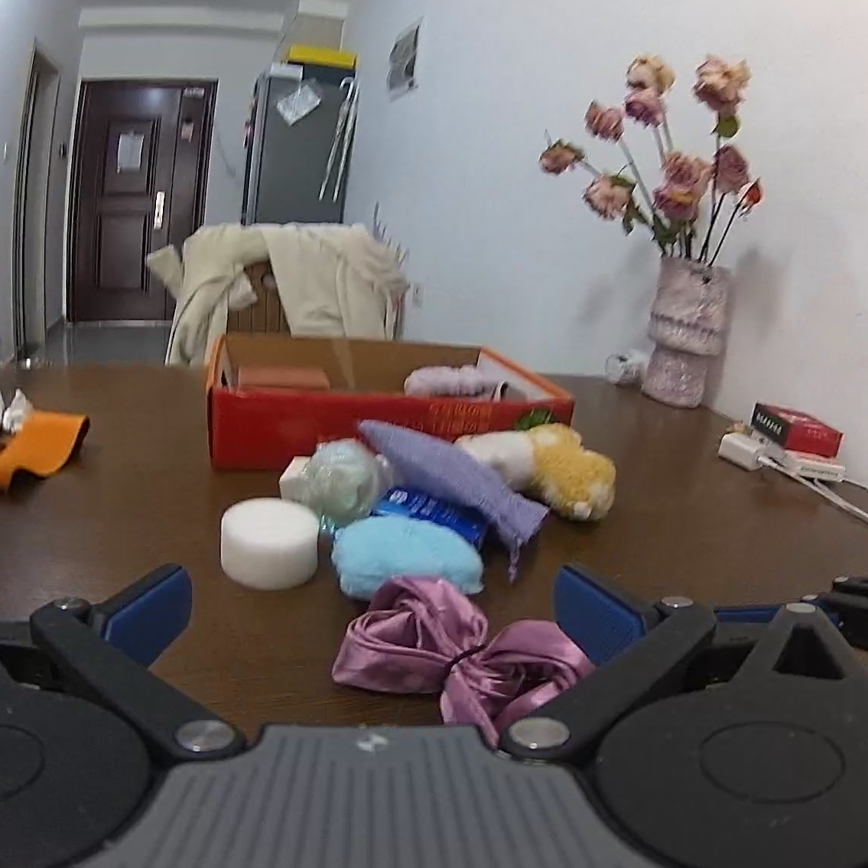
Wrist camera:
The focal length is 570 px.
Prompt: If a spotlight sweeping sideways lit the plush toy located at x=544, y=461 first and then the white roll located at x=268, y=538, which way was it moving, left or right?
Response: left

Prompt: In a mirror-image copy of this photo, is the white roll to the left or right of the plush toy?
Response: right

